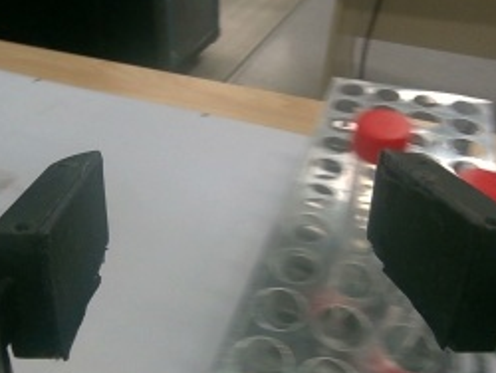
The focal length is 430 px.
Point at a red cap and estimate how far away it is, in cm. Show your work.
Position in the image: (381, 133)
Endpoints: (354, 136), (407, 136)
Size in the image = 407 - 354 = 53 px
True size ≈ 1.8 cm
Depth = focal length * true size / size in the image = 430 * 1.8 / 53 = 14.6 cm
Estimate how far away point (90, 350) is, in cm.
23.3
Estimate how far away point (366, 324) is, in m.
0.161
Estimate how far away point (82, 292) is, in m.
0.082
